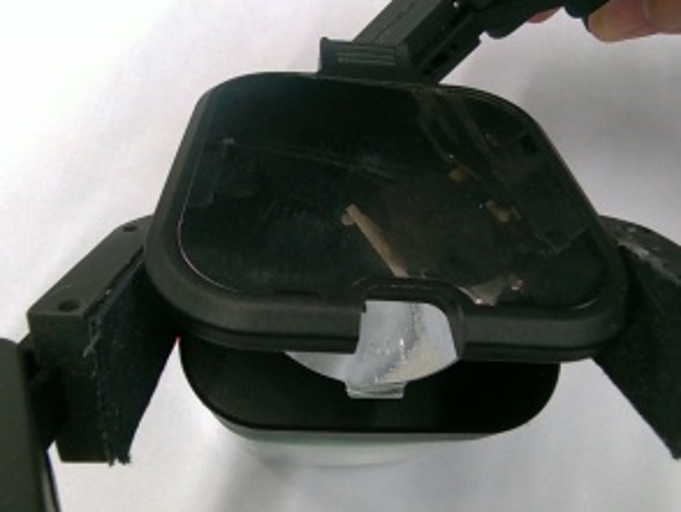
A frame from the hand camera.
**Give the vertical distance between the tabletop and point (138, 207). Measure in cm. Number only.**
0.0

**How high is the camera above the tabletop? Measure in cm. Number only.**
17.4

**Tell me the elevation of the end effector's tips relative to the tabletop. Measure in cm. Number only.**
7.2

